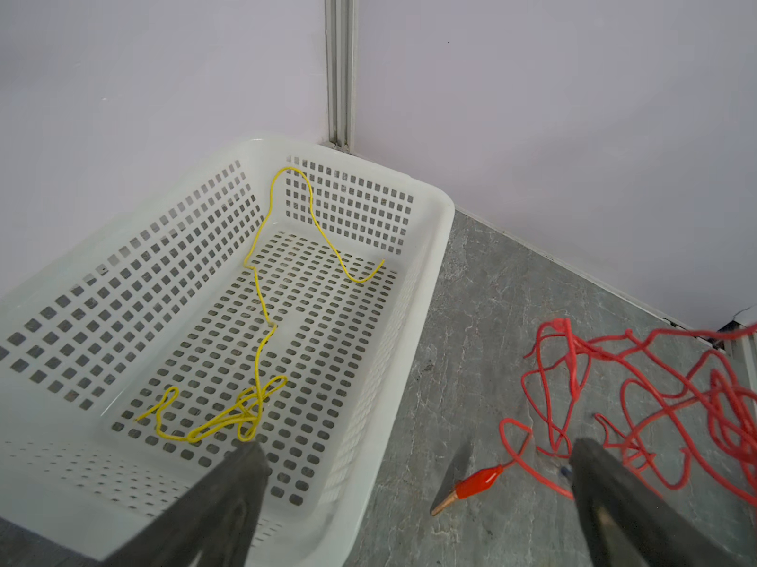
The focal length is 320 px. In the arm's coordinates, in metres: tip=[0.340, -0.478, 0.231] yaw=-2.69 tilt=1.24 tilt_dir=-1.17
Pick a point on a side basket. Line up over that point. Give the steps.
Side basket: at (139, 315)
Where the gripper would land: (370, 551)
Error right in the image ≈ -0.220 m
Error up in the image ≈ 0.147 m
Image right, in the arm's axes = (cos(yaw), sin(yaw)) = (cos(-2.69), sin(-2.69)) = (-0.900, -0.436)
Image up, in the arm's axes = (-sin(yaw), cos(yaw)) = (0.436, -0.900)
Move = error right × image right + error up × image up = -0.220 × (-0.900, -0.436) + 0.147 × (0.436, -0.900) = (0.262, -0.036) m
Target = tip + move = (0.340, -0.478) + (0.262, -0.036) = (0.602, -0.514) m
Length of the move = √(0.262² + (-0.036)²) = 0.264 m
Already lined up (within 0.02 m)? 0.264 ≥ 0.02, so no
